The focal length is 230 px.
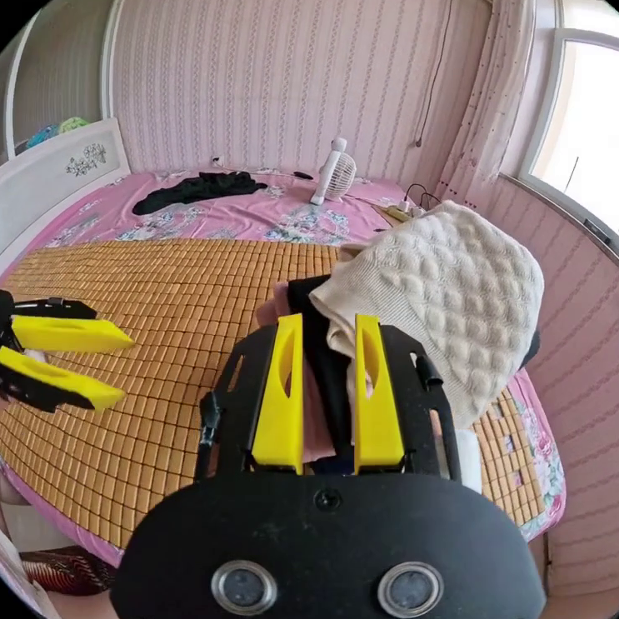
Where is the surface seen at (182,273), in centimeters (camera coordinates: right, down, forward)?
(-36.6, -10.3, 62.0)

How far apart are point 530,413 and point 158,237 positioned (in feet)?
4.15

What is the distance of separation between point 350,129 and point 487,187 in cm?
101.1

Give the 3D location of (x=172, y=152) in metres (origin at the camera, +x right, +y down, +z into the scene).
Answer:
(-1.061, -1.176, 1.379)

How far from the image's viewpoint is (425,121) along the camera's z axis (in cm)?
120.9

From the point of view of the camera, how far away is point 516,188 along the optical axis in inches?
36.44

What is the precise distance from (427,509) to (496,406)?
21.26 inches

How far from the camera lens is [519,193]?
0.91 m

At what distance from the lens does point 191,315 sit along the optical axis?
51.9cm

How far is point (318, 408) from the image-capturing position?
247 millimetres

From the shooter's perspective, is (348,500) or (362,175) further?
(362,175)

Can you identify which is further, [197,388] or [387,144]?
[387,144]

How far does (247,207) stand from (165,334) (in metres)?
0.69

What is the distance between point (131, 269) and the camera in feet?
2.02

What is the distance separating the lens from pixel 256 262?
0.68 m

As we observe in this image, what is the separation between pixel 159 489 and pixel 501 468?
60.9 centimetres

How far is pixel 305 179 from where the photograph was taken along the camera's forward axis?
4.262 ft

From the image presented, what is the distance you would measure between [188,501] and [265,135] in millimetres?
1848

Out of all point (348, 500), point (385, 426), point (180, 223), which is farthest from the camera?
point (180, 223)

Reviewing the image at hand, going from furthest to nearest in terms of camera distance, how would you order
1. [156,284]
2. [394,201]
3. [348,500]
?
[394,201]
[156,284]
[348,500]

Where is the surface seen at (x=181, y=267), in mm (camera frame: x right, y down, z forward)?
(-386, -127, 641)

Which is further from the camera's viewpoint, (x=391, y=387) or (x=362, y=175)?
(x=362, y=175)

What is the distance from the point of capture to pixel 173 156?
1398 mm
